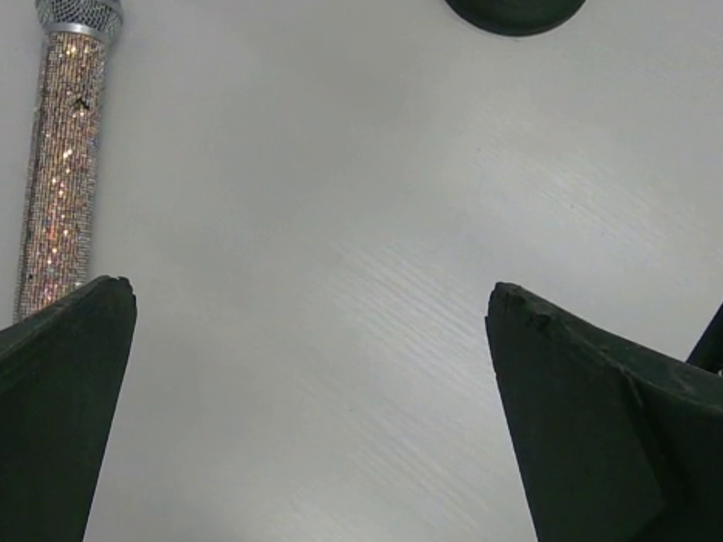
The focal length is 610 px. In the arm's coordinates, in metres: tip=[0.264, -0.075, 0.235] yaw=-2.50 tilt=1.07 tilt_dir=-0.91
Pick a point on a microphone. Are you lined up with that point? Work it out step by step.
Microphone: at (79, 8)
Spot straight below the gripper: (327, 322)
Gap right in the picture ~ -0.143 m
Gap up in the picture ~ 0.181 m
Picture right, in the arm's axes = (cos(yaw), sin(yaw)) = (cos(-2.50), sin(-2.50)) = (-0.801, -0.598)
Picture up, in the arm's axes = (-sin(yaw), cos(yaw)) = (0.598, -0.801)
Move = gap right * picture right + gap up * picture up = -0.143 * (-0.801, -0.598) + 0.181 * (0.598, -0.801) = (0.223, -0.059) m
Target = tip + move = (0.264, -0.075) + (0.223, -0.059) = (0.487, -0.134) m
Distance to move = sqrt(0.223**2 + (-0.059)**2) = 0.231 m
Lined up (within 0.02 m)? 0.231 >= 0.02, so no
